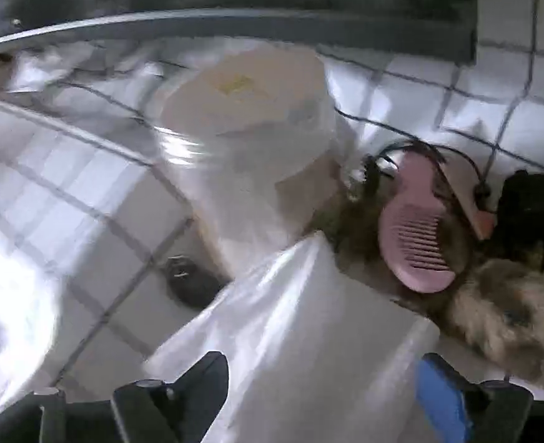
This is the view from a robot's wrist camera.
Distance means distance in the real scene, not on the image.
The point at (x=309, y=104) and the point at (x=64, y=67) sit about 35 cm from each other.
The point at (x=534, y=109) and the point at (x=466, y=203) sit about 8 cm from each other.
The point at (x=118, y=254) and the point at (x=277, y=105) sit about 13 cm from each other.
